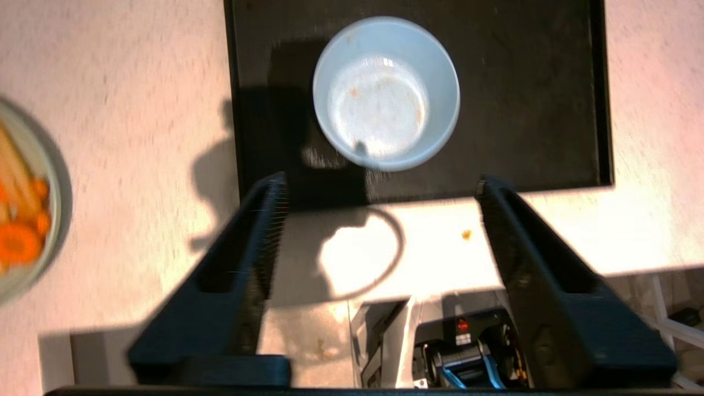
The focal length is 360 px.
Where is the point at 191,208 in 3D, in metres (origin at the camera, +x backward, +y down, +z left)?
(-0.330, 0.004, 0.147)

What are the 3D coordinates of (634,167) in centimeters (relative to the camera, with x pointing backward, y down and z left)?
(-38.8, -4.1, -30.6)

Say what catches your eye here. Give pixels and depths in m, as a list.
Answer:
- bowl (386, 93): 0.339 m
- small orange crumb (467, 234): 0.365 m

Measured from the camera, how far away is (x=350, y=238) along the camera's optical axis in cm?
35.0

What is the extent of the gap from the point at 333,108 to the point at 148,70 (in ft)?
0.552

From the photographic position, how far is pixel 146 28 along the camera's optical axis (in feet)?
1.050

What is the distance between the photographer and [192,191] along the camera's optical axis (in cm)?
32.9

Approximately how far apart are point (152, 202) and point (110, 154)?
0.181ft

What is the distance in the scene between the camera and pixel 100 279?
322 mm

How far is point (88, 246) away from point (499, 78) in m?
0.417

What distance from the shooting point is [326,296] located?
0.349 meters

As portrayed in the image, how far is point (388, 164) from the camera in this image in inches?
11.76

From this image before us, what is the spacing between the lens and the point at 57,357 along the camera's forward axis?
13.38 inches

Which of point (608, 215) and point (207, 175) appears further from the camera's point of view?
point (608, 215)

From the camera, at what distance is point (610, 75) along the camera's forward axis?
38.1 cm

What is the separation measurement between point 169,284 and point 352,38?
27.2cm

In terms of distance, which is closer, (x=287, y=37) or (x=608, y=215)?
(x=287, y=37)
